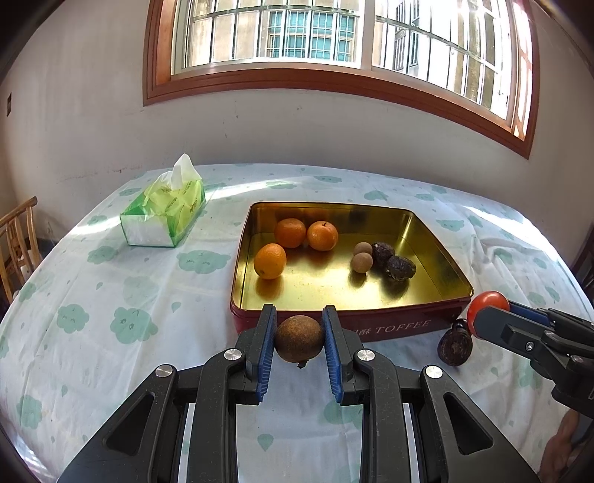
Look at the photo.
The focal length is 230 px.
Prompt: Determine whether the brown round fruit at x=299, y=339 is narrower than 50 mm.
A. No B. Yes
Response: B. Yes

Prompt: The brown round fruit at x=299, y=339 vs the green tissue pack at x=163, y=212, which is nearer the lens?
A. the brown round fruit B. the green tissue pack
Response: A. the brown round fruit

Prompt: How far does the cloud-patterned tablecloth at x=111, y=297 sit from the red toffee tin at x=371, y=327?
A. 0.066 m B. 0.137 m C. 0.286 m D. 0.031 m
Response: C. 0.286 m

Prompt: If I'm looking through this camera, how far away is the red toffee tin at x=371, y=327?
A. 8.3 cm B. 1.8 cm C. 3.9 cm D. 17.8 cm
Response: D. 17.8 cm

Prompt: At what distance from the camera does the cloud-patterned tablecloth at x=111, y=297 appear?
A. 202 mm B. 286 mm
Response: A. 202 mm

